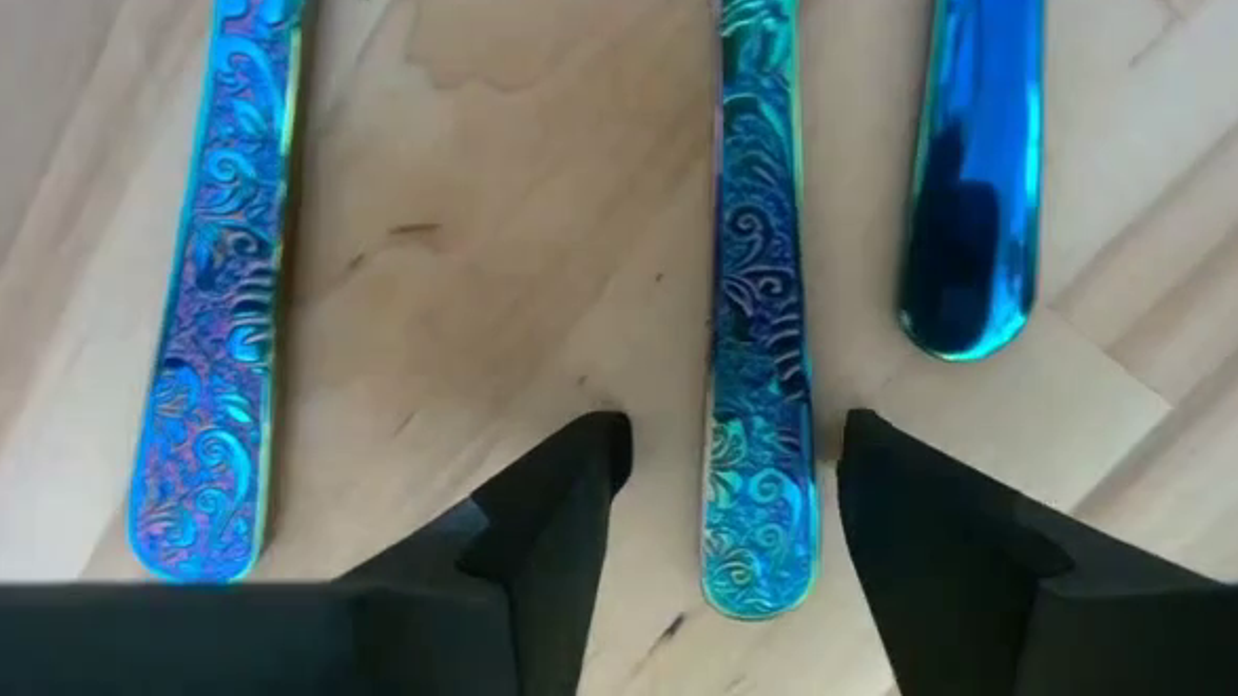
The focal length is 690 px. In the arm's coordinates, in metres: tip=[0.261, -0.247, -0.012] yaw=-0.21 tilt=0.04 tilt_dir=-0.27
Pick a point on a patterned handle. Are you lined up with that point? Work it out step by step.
Patterned handle: pixel (199, 481)
Where the gripper would land: (724, 441)
Gap right in the picture: about -0.078 m
Gap up in the picture: about 0.000 m
Picture right, in the arm's axes = (cos(yaw), sin(yaw)) = (cos(-0.21), sin(-0.21)) = (0.978, -0.208)
Picture up, in the arm's axes = (-sin(yaw), cos(yaw)) = (0.208, 0.978)
Move = gap right * picture right + gap up * picture up = -0.078 * (0.978, -0.208) + 0.000 * (0.208, 0.978) = (-0.076, 0.016) m
New position = tip + move = (0.261, -0.247) + (-0.076, 0.016) = (0.185, -0.231) m
Length of the move = sqrt((-0.076)^2 + 0.016^2) = 0.078 m
Lined up (within 0.02 m)? 0.078 >= 0.02, so no
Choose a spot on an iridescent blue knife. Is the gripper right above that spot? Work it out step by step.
Iridescent blue knife: pixel (973, 241)
Where the gripper would land: (724, 441)
Gap right in the picture: about 0.031 m
Gap up in the picture: about 0.035 m
Picture right, in the arm's axes = (cos(yaw), sin(yaw)) = (cos(-0.21), sin(-0.21)) = (0.978, -0.208)
Picture up, in the arm's axes = (-sin(yaw), cos(yaw)) = (0.208, 0.978)
Move = gap right * picture right + gap up * picture up = 0.031 * (0.978, -0.208) + 0.035 * (0.208, 0.978) = (0.038, 0.028) m
New position = tip + move = (0.261, -0.247) + (0.038, 0.028) = (0.299, -0.219) m
Length of the move = sqrt(0.038^2 + 0.028^2) = 0.047 m
Lined up (within 0.02 m)? 0.047 >= 0.02, so no
